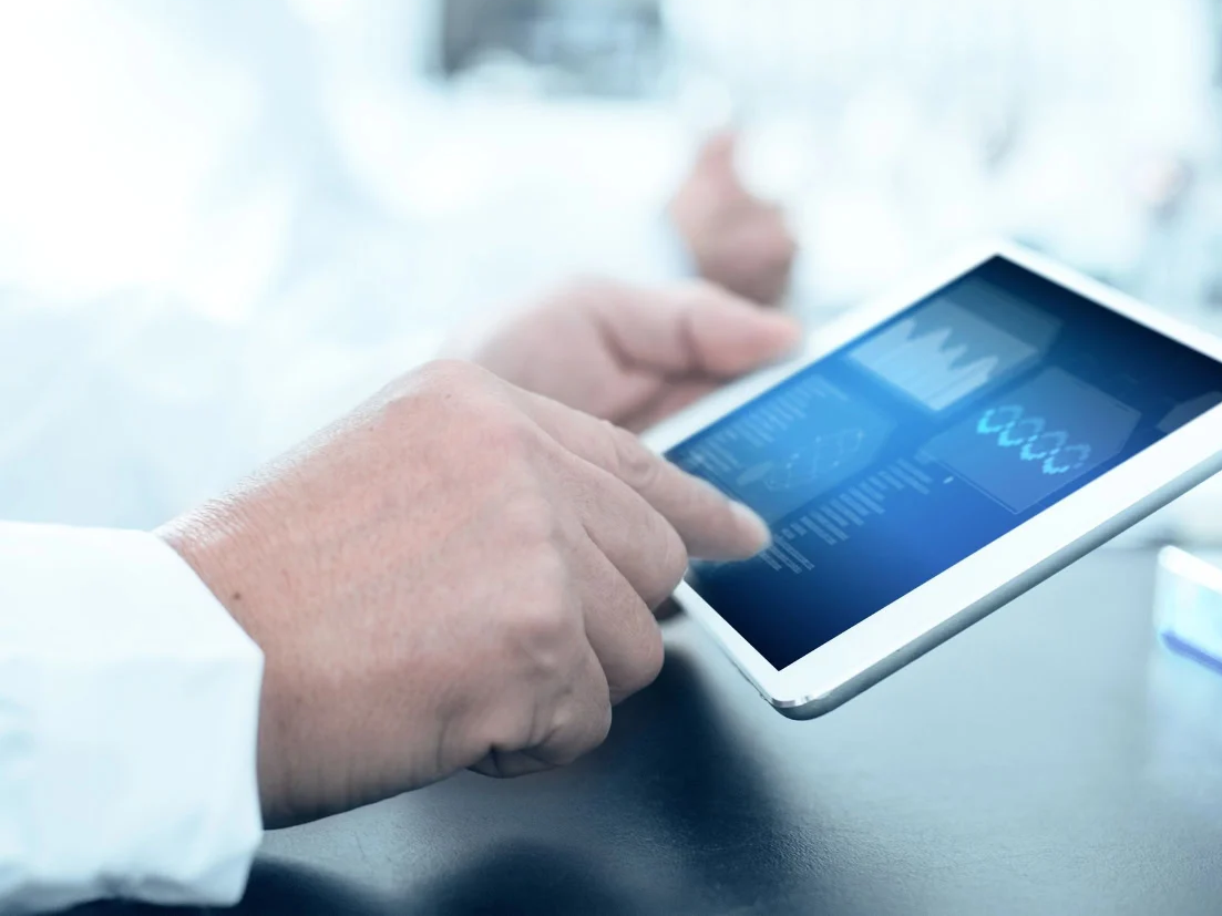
the tablet at pixel (952, 461) observed depth: 62.0 cm.
